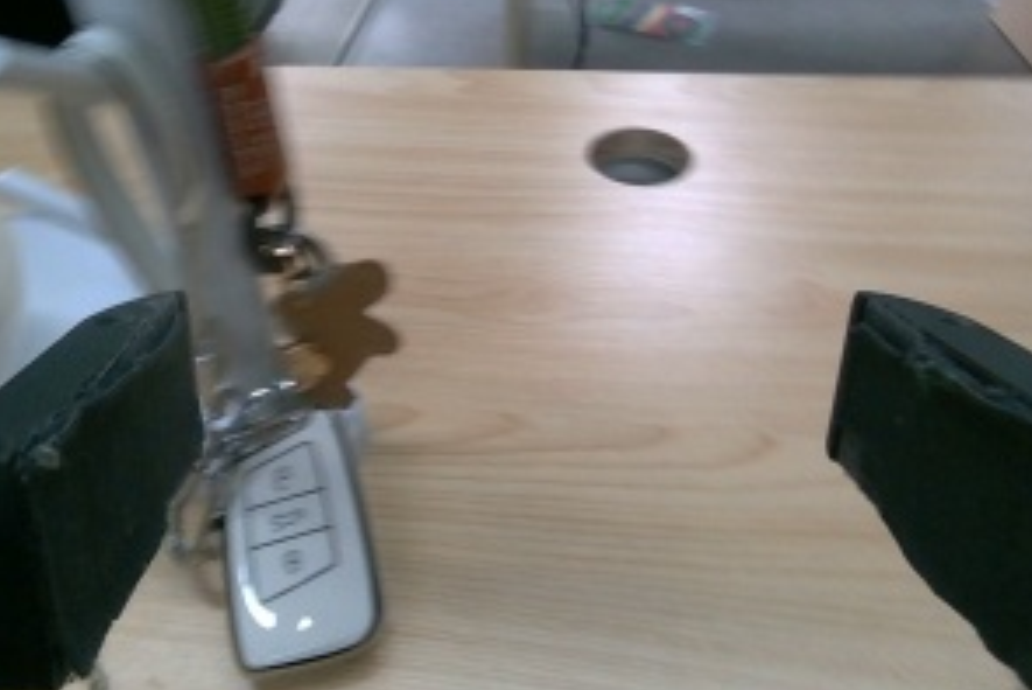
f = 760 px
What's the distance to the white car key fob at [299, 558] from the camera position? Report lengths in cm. It's 19.9cm away.
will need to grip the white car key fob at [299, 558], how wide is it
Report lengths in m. I'd estimate 0.038m.
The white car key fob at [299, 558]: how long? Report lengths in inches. I'd guess 2.2in.
